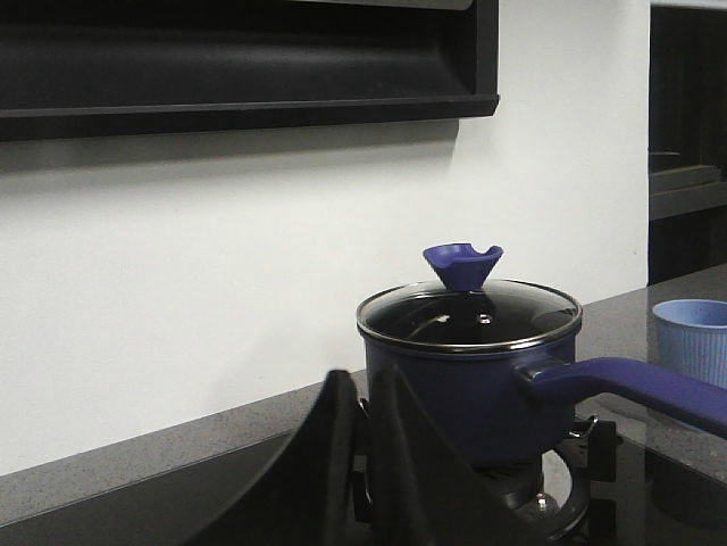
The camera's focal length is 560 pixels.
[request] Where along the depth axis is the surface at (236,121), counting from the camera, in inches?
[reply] 20.6 in
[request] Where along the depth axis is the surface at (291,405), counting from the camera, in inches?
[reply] 24.2 in
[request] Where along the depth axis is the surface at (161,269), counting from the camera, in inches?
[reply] 23.0 in
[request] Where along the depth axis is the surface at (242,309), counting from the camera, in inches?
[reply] 24.6 in
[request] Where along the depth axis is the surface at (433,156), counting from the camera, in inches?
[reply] 28.2 in
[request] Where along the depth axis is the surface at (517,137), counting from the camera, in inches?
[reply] 30.8 in
